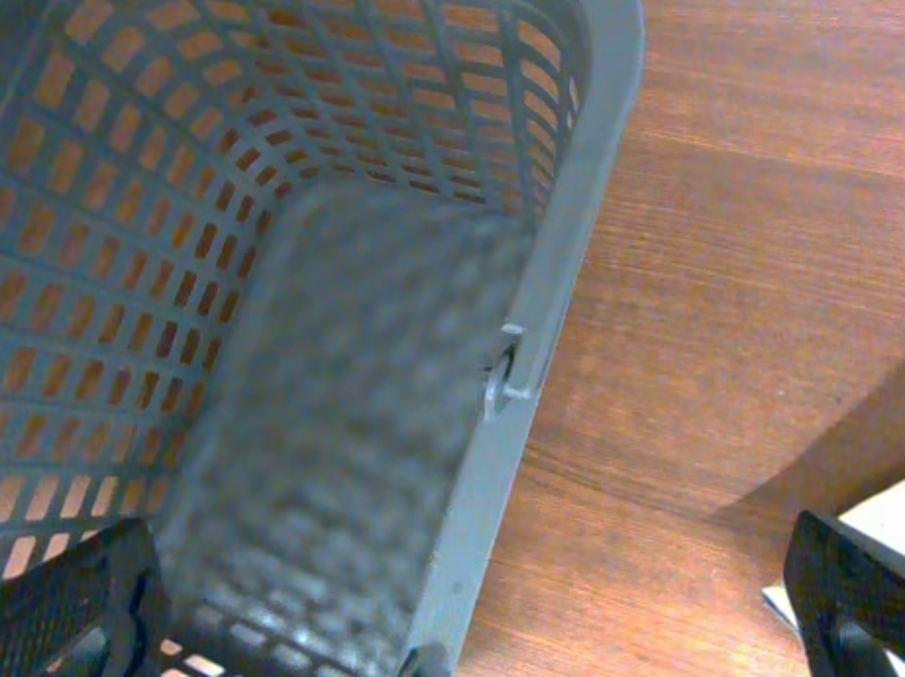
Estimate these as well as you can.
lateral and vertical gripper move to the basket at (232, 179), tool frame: left by 17.3 centimetres and down by 3.4 centimetres
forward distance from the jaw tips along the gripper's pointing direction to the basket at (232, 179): 38.2 centimetres
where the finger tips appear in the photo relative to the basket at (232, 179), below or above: below
